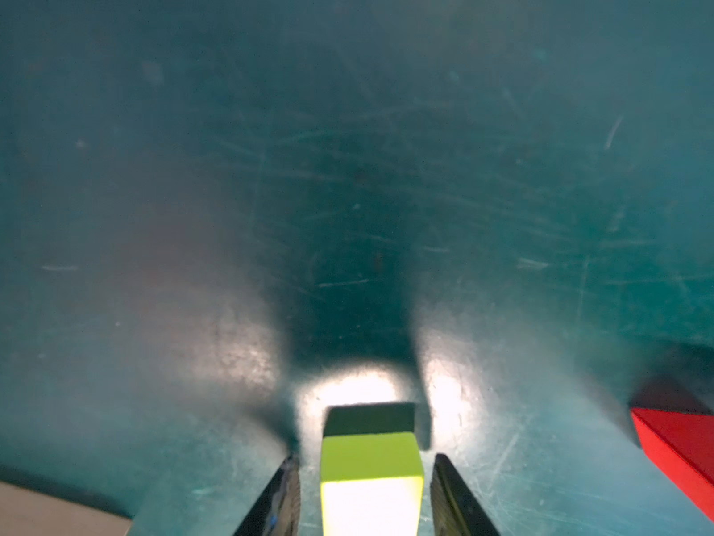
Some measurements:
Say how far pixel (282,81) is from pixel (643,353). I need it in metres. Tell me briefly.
Looks like 0.118 m.

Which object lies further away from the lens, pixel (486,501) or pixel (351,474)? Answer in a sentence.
That would be pixel (486,501).

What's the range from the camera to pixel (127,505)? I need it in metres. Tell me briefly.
0.104 m from the camera.

